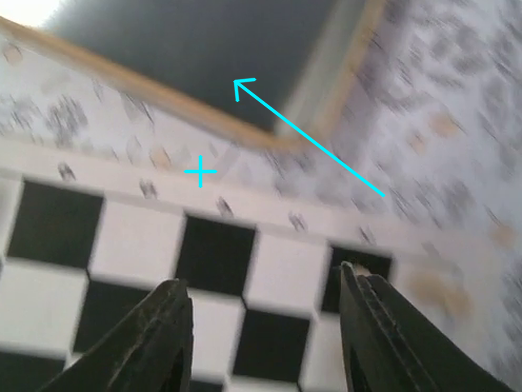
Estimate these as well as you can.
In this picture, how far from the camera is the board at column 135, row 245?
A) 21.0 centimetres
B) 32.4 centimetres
A
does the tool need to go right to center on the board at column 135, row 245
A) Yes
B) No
B
